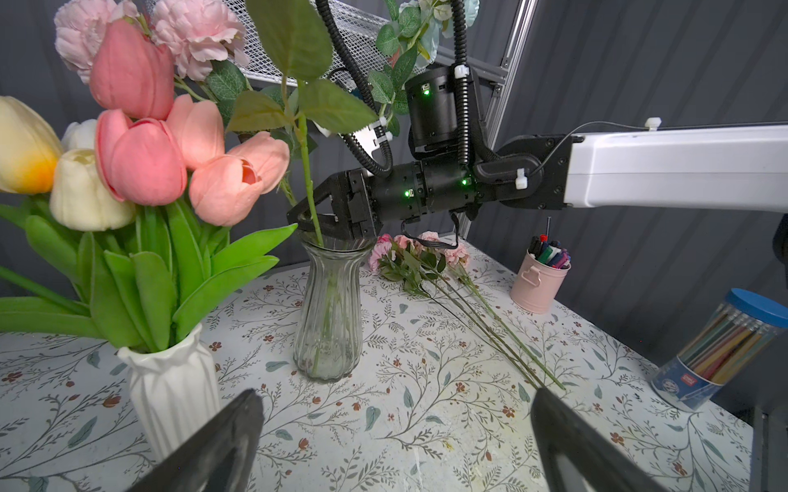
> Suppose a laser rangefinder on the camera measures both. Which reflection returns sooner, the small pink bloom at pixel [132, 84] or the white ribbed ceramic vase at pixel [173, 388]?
The small pink bloom
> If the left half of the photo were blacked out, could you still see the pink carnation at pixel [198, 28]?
No
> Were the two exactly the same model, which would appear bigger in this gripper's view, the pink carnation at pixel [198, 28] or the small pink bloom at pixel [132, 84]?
The small pink bloom
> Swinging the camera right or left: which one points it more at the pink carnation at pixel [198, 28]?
Left
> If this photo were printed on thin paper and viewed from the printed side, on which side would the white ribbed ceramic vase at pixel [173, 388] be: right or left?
Left
